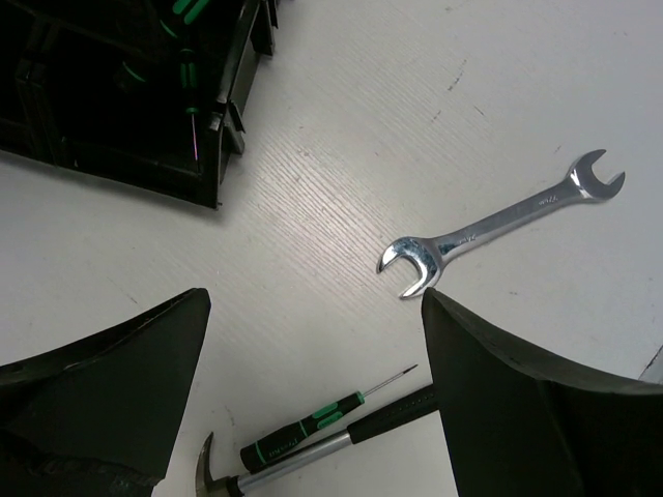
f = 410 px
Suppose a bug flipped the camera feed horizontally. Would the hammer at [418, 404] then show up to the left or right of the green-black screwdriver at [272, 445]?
Left
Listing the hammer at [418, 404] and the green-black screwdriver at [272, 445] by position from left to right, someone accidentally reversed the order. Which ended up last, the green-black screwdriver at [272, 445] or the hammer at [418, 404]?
The green-black screwdriver
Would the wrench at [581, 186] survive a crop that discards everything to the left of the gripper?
Yes
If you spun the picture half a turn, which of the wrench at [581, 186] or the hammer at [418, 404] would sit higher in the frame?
The hammer
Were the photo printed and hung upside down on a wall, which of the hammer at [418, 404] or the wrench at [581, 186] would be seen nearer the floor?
The wrench
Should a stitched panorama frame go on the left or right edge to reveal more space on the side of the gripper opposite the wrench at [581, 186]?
Left
